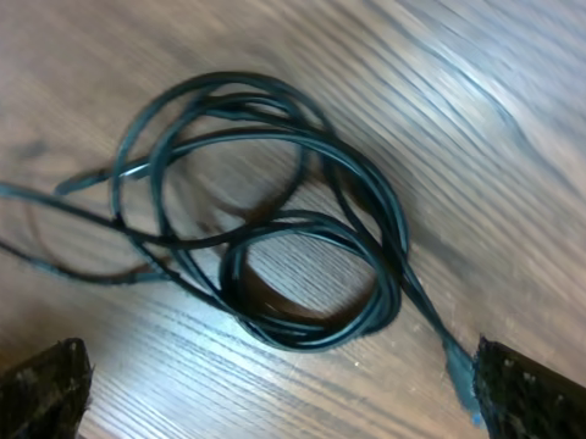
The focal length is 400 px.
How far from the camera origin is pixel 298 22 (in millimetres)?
192

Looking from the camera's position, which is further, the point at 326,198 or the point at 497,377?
the point at 326,198

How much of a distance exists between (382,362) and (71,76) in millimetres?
242

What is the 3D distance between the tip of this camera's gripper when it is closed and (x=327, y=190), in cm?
12.9

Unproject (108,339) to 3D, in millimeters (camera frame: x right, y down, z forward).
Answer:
(-124, 81, 262)

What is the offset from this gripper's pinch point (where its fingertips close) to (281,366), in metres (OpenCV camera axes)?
(-0.005, 0.058, 0.153)

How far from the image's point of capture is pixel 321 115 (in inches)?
7.95

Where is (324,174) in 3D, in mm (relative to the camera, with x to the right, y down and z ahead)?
(16, -23, 210)

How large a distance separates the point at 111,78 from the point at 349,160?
0.136m

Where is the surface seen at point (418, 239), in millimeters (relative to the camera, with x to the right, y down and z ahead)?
(67, 11, 212)

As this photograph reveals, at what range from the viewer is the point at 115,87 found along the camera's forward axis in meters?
0.214

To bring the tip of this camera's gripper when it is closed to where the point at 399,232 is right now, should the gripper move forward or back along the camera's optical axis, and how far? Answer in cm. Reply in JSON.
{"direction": "forward", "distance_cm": 11.2}

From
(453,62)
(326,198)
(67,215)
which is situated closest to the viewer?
(453,62)

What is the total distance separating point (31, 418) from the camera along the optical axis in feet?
0.245

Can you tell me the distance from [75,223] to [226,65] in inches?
5.33

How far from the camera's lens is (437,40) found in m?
0.185

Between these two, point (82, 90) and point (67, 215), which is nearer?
point (82, 90)

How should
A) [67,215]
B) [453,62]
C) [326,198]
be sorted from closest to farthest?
[453,62]
[326,198]
[67,215]

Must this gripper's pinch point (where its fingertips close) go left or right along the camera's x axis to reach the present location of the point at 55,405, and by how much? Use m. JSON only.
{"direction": "left", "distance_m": 0.047}

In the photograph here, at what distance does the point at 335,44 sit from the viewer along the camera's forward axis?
19.2cm

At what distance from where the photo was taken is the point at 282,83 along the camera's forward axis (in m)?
0.200

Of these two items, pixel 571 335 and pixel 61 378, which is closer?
pixel 61 378

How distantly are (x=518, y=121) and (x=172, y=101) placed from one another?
6.85 inches

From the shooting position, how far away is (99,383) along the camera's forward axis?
0.274 metres

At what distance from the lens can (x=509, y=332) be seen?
0.719ft

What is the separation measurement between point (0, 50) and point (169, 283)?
16.3cm

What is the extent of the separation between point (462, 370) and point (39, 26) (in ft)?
0.999
